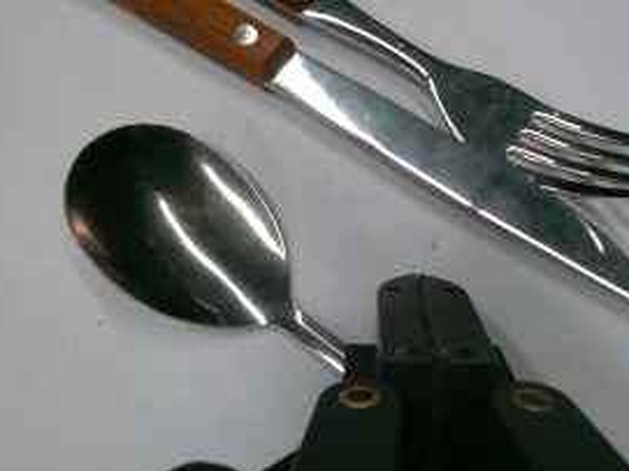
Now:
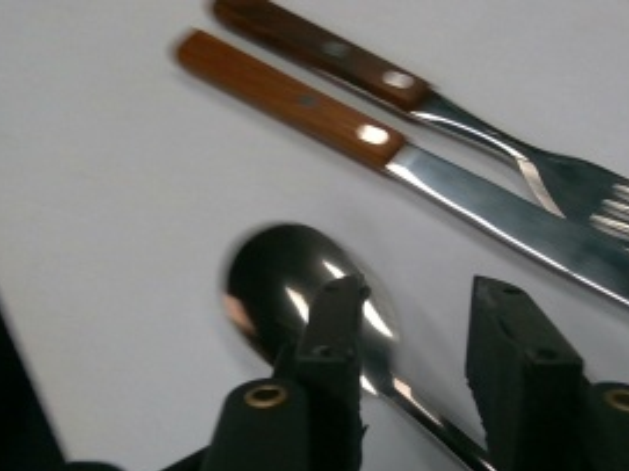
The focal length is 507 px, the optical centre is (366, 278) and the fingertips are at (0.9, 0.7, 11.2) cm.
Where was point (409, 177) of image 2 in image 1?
[295, 92]
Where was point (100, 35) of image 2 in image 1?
out of view
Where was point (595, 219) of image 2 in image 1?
[502, 146]
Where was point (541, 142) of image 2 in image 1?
[447, 54]
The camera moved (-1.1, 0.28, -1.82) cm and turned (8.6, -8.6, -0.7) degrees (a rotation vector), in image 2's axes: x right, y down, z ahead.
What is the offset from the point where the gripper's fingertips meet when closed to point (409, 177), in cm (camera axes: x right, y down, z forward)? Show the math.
Match in image 1: (295, 92)
Lens distortion: small
Corrected for the turn = (295, 92) rotated by (-8.6, 8.6, 0.7) degrees = (375, 175)
Parallax in x = 375 - 409 = -34 px
Pixels from centre = 375 - 366 = 9 px
Depth = (focal length * move right - pixels from centre * move ahead) / parallax = (507 * (-1.1) - 9 * (-1.82)) / (-34) = (-557.7 - (-16.38)) / (-34) = -541.32 / (-34) = 15.9 cm
Right of the camera = (x - centre x) * depth / focal length = (409 - 366) * 15.9 / 507 = 1.3 cm
Down from the camera = (y - centre y) * depth / focal length = (177 - 278) * 15.9 / 507 = -3.2 cm
From the fingertips = (right, down, depth) - fingertips = (1.3, -3.2, 15.9) - (0.9, 0.7, 11.2) = (0.4, -3.9, 4.7) cm
Between the fingers? no
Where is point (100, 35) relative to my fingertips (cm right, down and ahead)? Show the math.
Match in image 1: out of view, so can't triangulate
Depth ≈ 20.5 cm
Right of the camera ≈ -10.9 cm
Down from the camera ≈ -9.9 cm
From the fingertips = (right, down, depth) - fingertips = (-10.9, -9.9, 20.5) - (0.9, 0.7, 11.2) = (-11.8, -10.6, 9.3) cm
Between the fingers? no
